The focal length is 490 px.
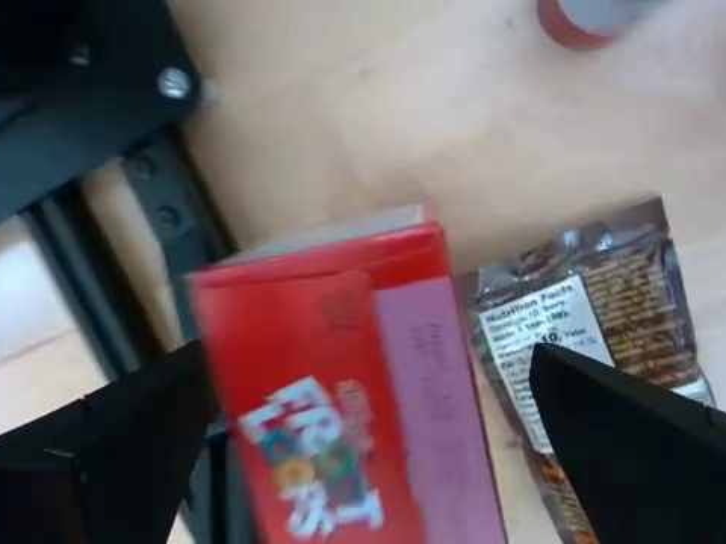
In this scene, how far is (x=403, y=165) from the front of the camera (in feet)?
0.63

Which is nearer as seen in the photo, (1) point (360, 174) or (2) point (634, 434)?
(2) point (634, 434)

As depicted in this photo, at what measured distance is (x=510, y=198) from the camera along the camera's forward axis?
189mm

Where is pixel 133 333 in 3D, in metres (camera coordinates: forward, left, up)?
(0.200, 0.097, -0.026)

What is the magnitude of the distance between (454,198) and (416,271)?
0.401 ft

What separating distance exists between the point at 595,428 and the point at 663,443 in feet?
0.05

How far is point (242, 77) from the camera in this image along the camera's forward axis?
0.19 meters

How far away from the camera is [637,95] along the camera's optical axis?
0.18 meters

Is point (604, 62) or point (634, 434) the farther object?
point (604, 62)

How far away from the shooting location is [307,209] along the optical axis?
0.651 feet

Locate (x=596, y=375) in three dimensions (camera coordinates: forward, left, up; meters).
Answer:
(0.089, -0.041, -0.018)

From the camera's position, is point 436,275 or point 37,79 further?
point 37,79

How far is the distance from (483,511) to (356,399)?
0.093 ft

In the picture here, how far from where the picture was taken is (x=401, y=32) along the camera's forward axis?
182 mm

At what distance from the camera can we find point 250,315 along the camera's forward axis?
0.261 feet

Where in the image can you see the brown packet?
[595, 355]

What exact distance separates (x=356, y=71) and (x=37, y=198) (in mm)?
136

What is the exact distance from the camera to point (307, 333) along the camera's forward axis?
7.8 cm

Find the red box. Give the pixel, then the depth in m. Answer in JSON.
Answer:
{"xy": [345, 377], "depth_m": 0.079}
